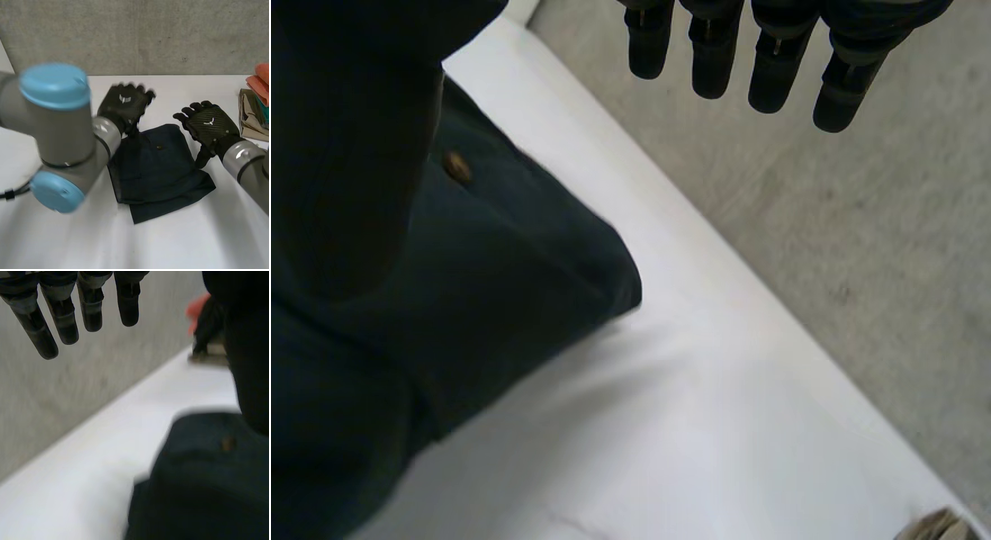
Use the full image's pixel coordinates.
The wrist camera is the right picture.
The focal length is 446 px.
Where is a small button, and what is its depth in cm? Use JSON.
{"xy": [457, 168], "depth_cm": 20.8}
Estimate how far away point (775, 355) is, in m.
0.48
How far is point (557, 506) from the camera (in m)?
0.20
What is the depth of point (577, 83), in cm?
81.4
